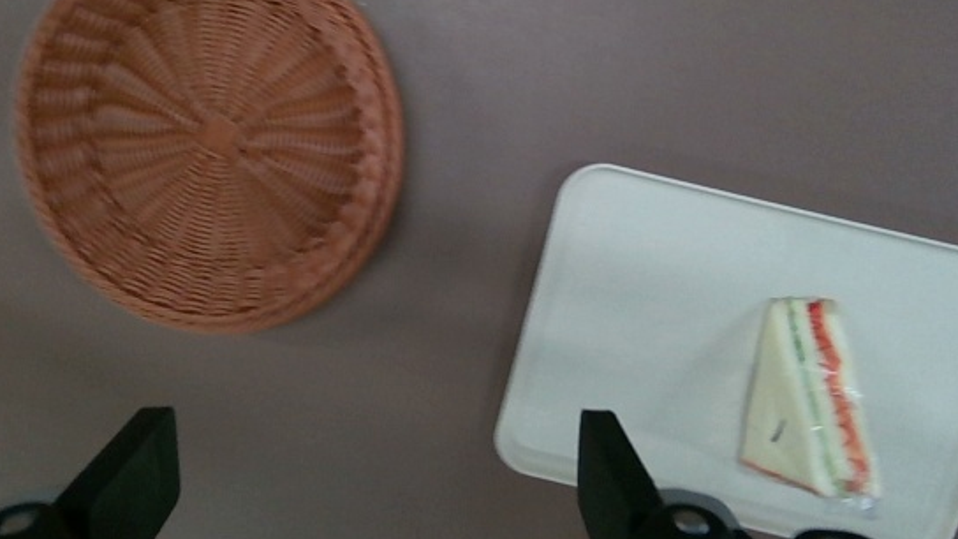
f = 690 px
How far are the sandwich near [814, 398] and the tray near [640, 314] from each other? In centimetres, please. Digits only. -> 13.4
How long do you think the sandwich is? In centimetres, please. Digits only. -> 13.6
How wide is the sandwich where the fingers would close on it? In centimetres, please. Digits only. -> 8.1
